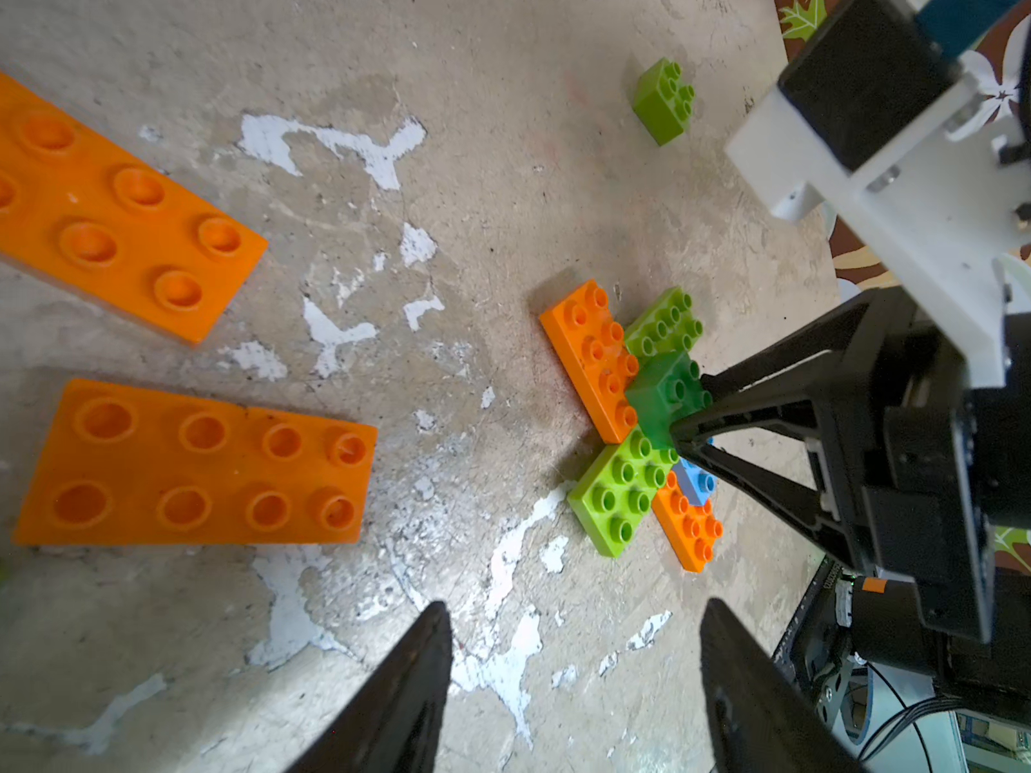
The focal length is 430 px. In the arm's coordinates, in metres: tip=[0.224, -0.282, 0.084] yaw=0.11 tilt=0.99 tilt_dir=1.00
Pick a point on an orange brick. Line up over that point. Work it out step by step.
Orange brick: pixel (73, 210)
Where the gripper would land: (431, 580)
Error right in the image: about -0.094 m
Error up in the image: about 0.083 m
Image right, in the arm's axes = (cos(yaw), sin(yaw)) = (cos(0.11), sin(0.11)) = (0.994, 0.110)
Image up, in the arm's axes = (-sin(yaw), cos(yaw)) = (-0.110, 0.994)
Move = error right * image right + error up * image up = -0.094 * (0.994, 0.110) + 0.083 * (-0.110, 0.994) = (-0.103, 0.072) m
New position = tip + move = (0.224, -0.282) + (-0.103, 0.072) = (0.121, -0.210) m
Length of the move = sqrt((-0.103)^2 + 0.072^2) = 0.126 m
Lined up before the move (within 0.02 m)? 0.126 >= 0.02, so no
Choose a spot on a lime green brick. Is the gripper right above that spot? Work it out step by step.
Lime green brick: pixel (614, 492)
Where the gripper would land: (431, 580)
Error right in the image: about 0.067 m
Error up in the image: about 0.027 m
Image right, in the arm's axes = (cos(yaw), sin(yaw)) = (cos(0.11), sin(0.11)) = (0.994, 0.110)
Image up, in the arm's axes = (-sin(yaw), cos(yaw)) = (-0.110, 0.994)
Move = error right * image right + error up * image up = 0.067 * (0.994, 0.110) + 0.027 * (-0.110, 0.994) = (0.064, 0.034) m
New position = tip + move = (0.224, -0.282) + (0.064, 0.034) = (0.288, -0.248) m
Length of the move = sqrt(0.064^2 + 0.034^2) = 0.072 m
Lined up (within 0.02 m)? 0.072 >= 0.02, so no
